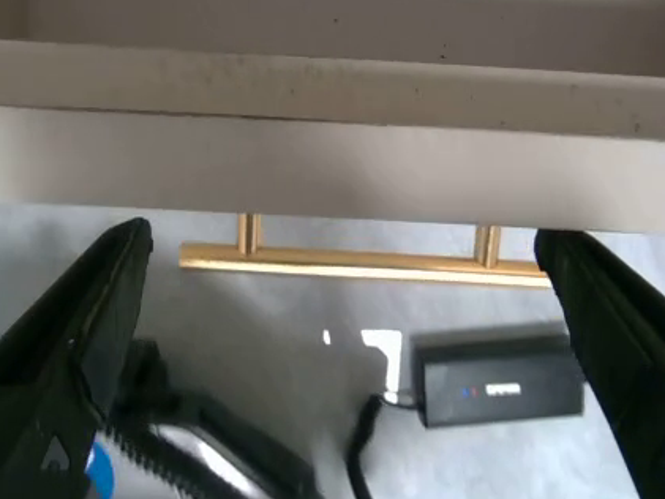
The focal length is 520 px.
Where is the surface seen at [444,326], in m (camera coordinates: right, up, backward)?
(0.141, -0.097, -0.661)

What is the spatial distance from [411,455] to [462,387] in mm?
131

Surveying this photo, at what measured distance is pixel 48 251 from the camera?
0.614 m

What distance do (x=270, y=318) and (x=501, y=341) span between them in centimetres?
29.4

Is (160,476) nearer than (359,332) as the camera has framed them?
Yes

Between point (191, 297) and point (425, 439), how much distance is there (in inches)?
14.42

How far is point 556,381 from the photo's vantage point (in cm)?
66.1

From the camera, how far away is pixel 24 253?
0.614m

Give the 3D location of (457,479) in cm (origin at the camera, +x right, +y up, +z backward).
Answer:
(17.1, -31.7, -72.1)

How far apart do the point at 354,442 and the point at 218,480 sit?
29.8cm

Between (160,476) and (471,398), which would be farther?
(471,398)

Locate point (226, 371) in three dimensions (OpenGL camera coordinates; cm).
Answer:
(-13.7, -15.8, -66.1)

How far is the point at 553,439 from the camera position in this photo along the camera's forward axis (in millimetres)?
711

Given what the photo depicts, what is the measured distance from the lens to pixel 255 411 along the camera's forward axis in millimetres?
678

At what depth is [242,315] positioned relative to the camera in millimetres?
643

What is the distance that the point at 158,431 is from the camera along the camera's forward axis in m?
0.430

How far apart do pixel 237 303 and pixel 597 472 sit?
54.7 centimetres

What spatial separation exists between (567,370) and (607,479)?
200mm

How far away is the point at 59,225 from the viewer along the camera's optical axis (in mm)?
611

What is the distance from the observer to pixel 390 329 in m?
0.659
